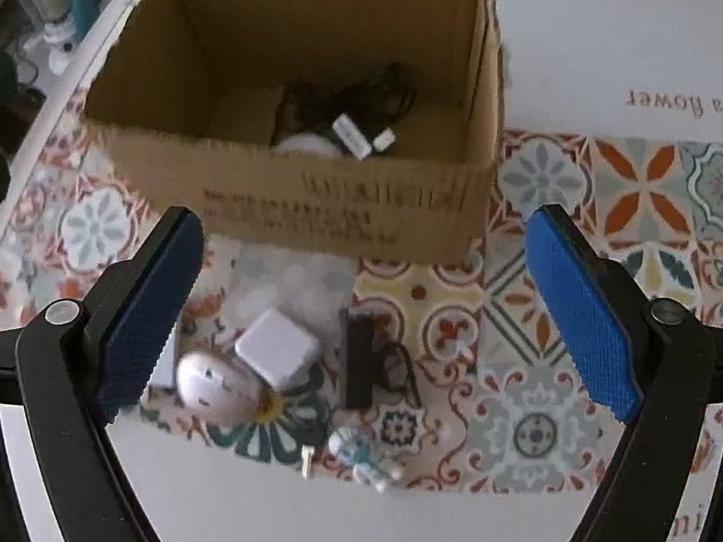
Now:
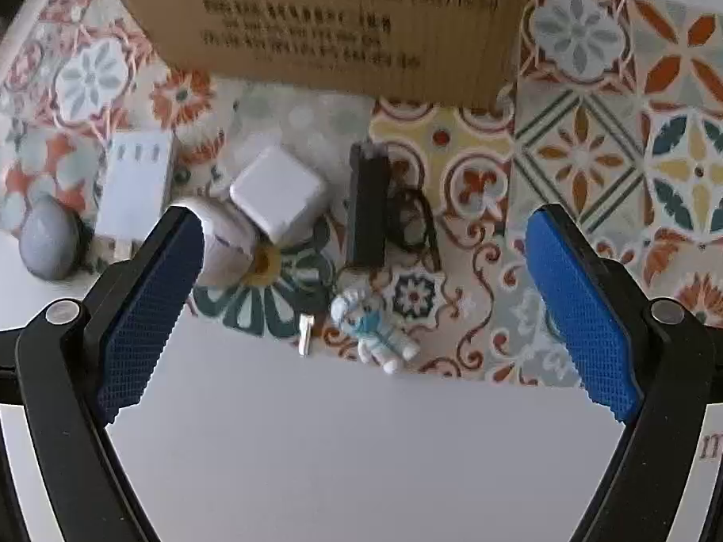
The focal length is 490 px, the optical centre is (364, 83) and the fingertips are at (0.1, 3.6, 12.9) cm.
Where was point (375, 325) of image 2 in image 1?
[367, 455]
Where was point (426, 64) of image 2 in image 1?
[402, 240]
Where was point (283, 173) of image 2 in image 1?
[281, 333]
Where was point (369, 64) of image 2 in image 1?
[352, 239]
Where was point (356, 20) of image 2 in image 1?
[340, 213]
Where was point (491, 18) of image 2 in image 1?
[458, 214]
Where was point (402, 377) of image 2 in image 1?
[392, 493]
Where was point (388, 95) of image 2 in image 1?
[370, 257]
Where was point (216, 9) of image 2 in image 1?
[214, 198]
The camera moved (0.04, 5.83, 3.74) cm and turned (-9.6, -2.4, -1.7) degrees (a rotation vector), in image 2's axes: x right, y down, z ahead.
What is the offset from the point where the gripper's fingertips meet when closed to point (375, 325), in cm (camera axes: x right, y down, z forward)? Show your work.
Match in image 1: (367, 455)
Lens distortion: too large to triangulate
Estimated depth: about 22.5 cm
Right of the camera: about 0.5 cm
Down from the camera: about 12.2 cm
Offset = (right, down, depth) - fingertips = (0.5, 12.2, 22.5) - (0.1, 3.6, 12.9) = (0.4, 8.6, 9.6) cm
If I closed now, would that point be between the fingertips? no
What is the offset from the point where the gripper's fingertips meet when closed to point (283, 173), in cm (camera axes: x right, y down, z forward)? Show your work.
Match in image 1: (281, 333)
Lens distortion: too large to triangulate
Estimated depth: about 26.5 cm
Right of the camera: about -4.5 cm
Down from the camera: about 5.0 cm
Offset = (right, down, depth) - fingertips = (-4.5, 5.0, 26.5) - (0.1, 3.6, 12.9) = (-4.6, 1.4, 13.6) cm
If I closed now, would that point be between the fingertips? no
